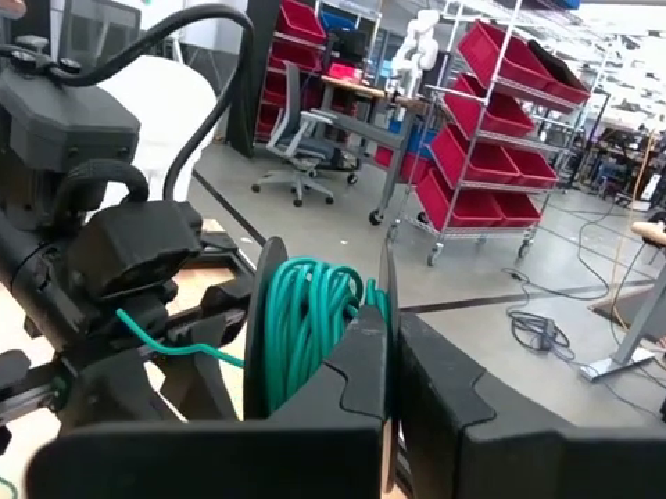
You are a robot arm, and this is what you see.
Operator: What's the depth of the spool at (305, 326) in this frame? No need to be exact. Write numbers in words.
Robot: Four inches
Operator: How far from the camera would you say point (573, 111) is? No need to be exact. Write numbers in words.
Robot: One hundred twenty-nine inches
Operator: Point (396, 365) and point (120, 289): which is further from the camera?
Robot: Point (120, 289)
Operator: Let me check the distance from point (534, 49) to the spool at (305, 326). No need to be exact. Write numbers in words.
Robot: One hundred thirty-seven inches
Operator: What distance separates point (193, 250) from the camera? No need to be exact. Write numbers in words.
Robot: Ten inches
Operator: Range to point (473, 28)? No need to be exact. Write numbers in words.
Robot: One hundred eleven inches
Operator: How far does point (534, 49) lie from the point of view of this shot? No need to be exact. Write numbers in words.
Robot: One hundred seventeen inches
